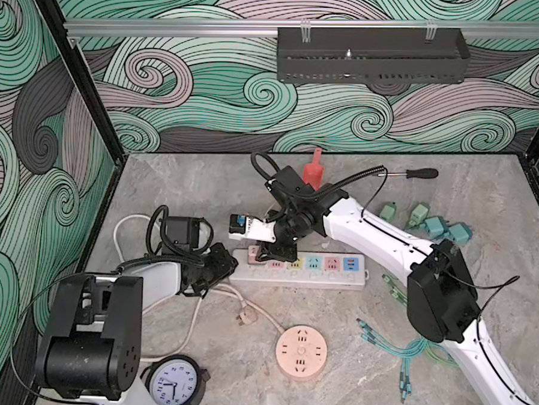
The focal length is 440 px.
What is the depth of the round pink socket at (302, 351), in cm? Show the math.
Edges: (282, 332), (321, 370)
True span ≈ 10.4 cm
Span in pixels = √((321 - 282)² + (370 - 332)²) = 54 px
Depth = focal length · true span / span in pixels = 440 · 10.4 / 54 = 84.7 cm
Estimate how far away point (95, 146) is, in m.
1.161
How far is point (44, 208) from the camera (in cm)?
94.2
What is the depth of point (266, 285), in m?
0.966
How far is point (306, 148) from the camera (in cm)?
124.9
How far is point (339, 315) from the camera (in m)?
0.932
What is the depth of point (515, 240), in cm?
105.8
